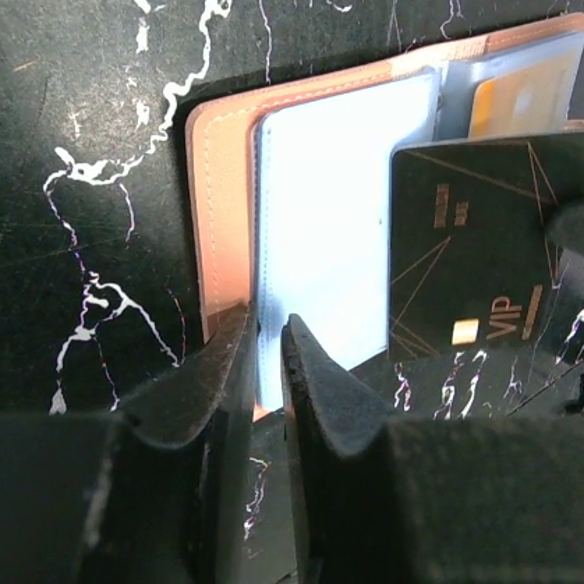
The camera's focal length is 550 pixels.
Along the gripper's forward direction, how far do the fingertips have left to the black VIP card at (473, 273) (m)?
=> 0.025
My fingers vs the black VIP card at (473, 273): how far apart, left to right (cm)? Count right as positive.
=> 6.5
